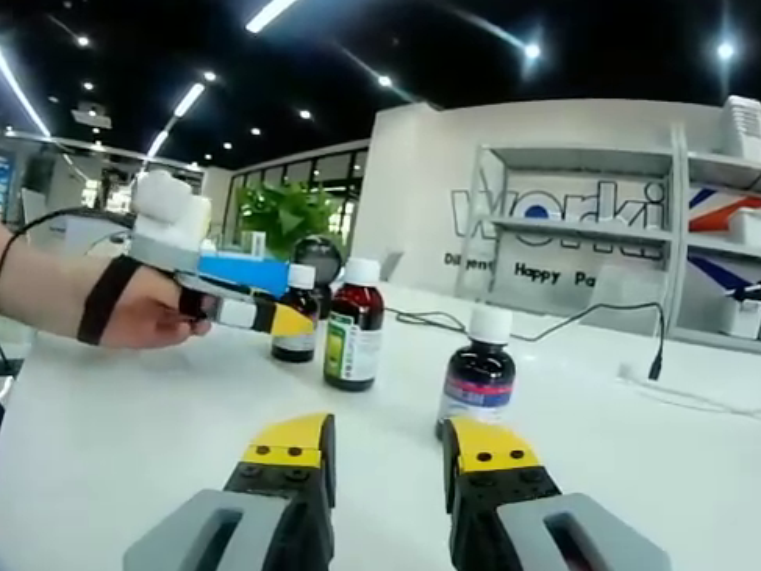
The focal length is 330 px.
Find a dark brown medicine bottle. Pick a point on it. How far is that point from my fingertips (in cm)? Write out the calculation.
Where the fingertips would meet: at (428, 396), depth ~ 12.8 cm
Dark brown medicine bottle: at (350, 343), depth ~ 26.8 cm
Ahead = object depth - fingertip depth = 26.8 - 12.8 = 14.0 cm
Right of the fingertips ~ -5.3 cm
Down from the fingertips ~ 1.3 cm
Distance = sqrt(ahead**2 + right**2 + down**2) = sqrt(14.0**2 + (-5.3)**2 + 1.3**2) = 15.0 cm
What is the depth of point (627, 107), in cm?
210.1
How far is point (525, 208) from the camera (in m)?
2.70
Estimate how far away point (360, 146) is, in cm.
460.6
